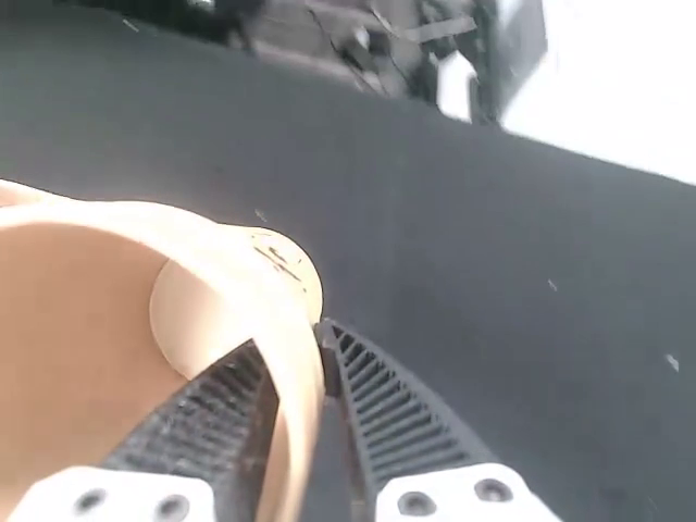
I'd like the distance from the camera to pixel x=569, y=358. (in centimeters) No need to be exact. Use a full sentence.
Relative to the camera, pixel x=569, y=358 sits at a depth of 41 cm.
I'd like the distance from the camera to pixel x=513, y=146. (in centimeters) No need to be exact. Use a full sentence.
Relative to the camera, pixel x=513, y=146 sits at a depth of 48 cm.
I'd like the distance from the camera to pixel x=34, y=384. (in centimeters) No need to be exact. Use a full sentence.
Relative to the camera, pixel x=34, y=384 sits at a depth of 14 cm.
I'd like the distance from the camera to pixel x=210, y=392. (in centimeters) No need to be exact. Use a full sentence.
Relative to the camera, pixel x=210, y=392 sits at a depth of 10 cm.
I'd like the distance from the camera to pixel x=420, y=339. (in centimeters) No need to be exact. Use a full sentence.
Relative to the camera, pixel x=420, y=339 sits at a depth of 39 cm.
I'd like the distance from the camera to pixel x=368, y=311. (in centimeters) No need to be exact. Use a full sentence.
Relative to the camera, pixel x=368, y=311 sits at a depth of 39 cm.
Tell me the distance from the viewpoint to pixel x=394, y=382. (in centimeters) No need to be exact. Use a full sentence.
Pixel x=394, y=382 is at a depth of 10 cm.
